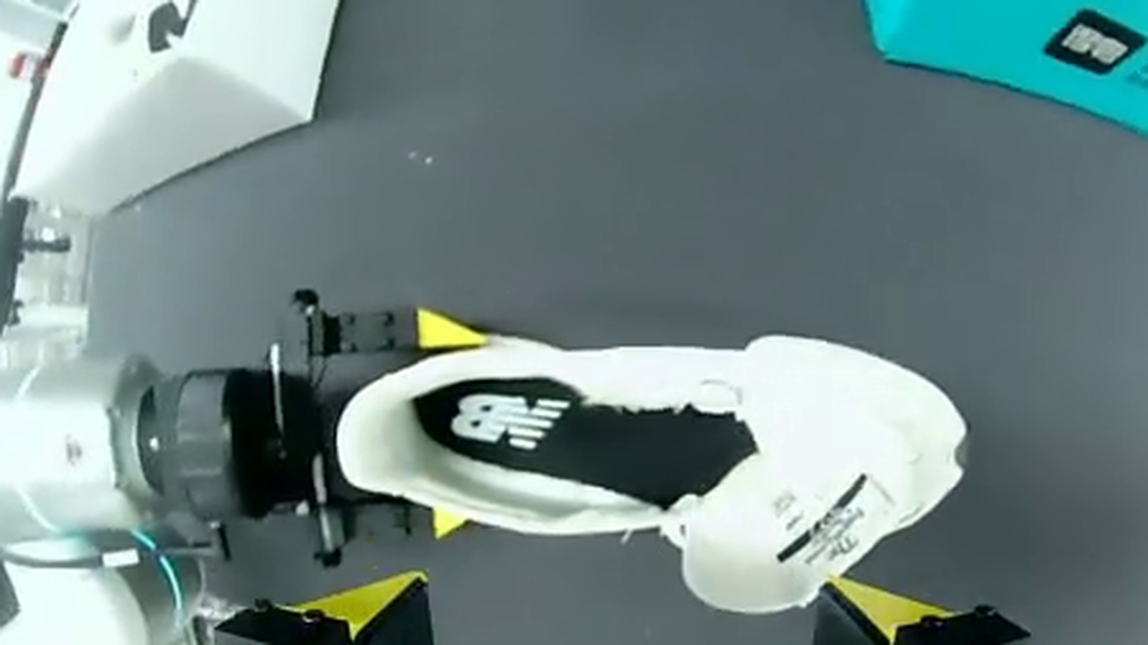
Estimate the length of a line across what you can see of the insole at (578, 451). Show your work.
Real size ≈ 4.1 cm
Endpoints: (573, 480), (589, 402)
Size in the image = √((589 - 573)² + (480 - 402)²) = 80 px
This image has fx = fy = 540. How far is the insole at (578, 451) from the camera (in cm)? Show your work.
Depth = focal length · real size / size in the image = 540 · 4.1 / 80 = 27.7 cm
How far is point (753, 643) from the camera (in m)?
0.29
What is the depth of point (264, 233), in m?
0.34
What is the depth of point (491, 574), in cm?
31.5
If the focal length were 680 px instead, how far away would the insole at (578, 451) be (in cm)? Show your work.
Depth = focal length · real size / size in the image = 680 · 4.1 / 80 = 34.8 cm
